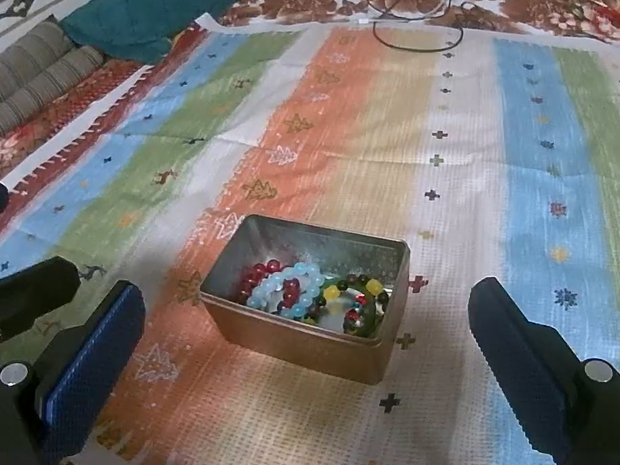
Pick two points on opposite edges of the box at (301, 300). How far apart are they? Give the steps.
Physical span ≈ 11.0 cm
Edges: (286, 361), (320, 227)
Apparent span = sqrt((320 - 286)^2 + (361 - 227)^2) = 138 px
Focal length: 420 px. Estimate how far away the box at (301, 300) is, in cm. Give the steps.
Distance = focal length * physical span / apparent span = 420 * 11.0 / 138 = 33.5 cm
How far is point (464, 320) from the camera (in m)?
0.31
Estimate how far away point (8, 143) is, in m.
0.63
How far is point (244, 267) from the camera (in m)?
0.35
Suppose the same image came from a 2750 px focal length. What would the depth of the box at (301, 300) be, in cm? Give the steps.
Distance = focal length * physical span / apparent span = 2750 * 11.0 / 138 = 219.2 cm
